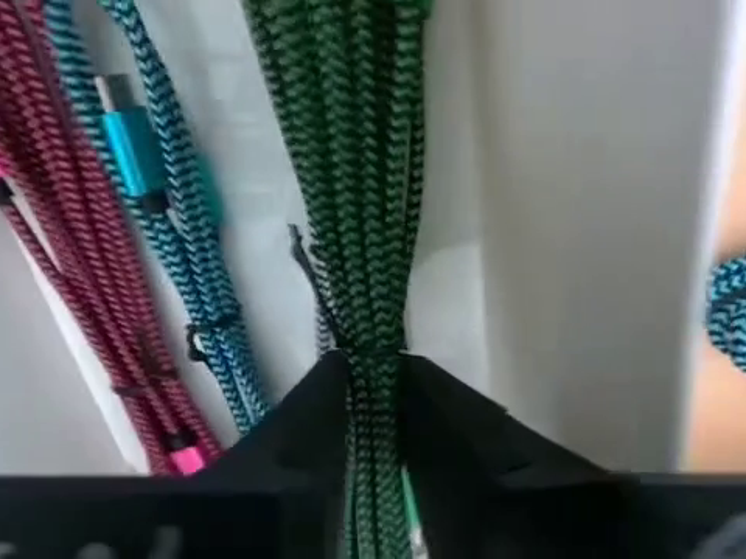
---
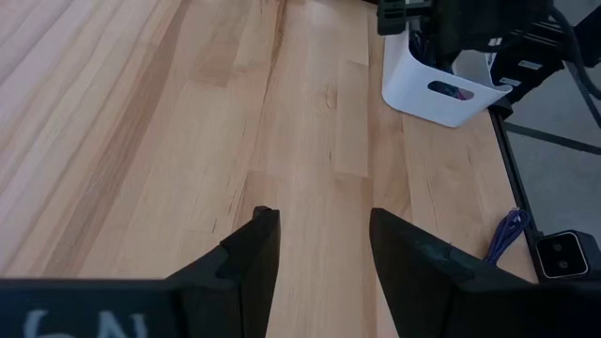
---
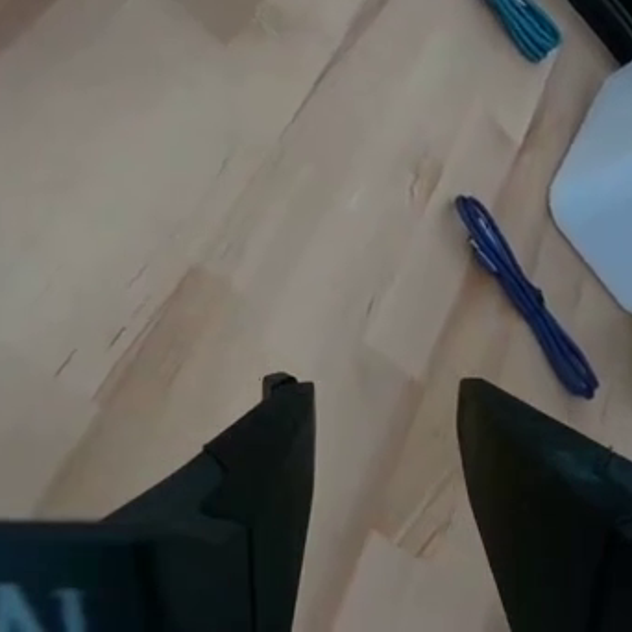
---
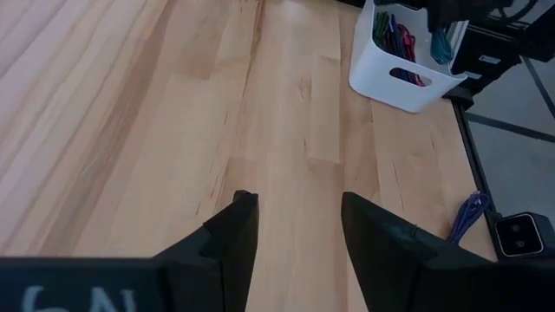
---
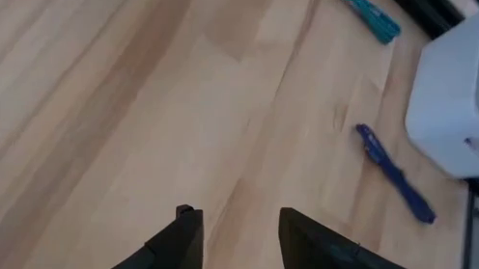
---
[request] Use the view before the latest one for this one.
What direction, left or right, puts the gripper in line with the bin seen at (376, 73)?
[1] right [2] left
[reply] 1
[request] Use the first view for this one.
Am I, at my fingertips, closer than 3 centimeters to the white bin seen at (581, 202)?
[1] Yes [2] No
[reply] 2
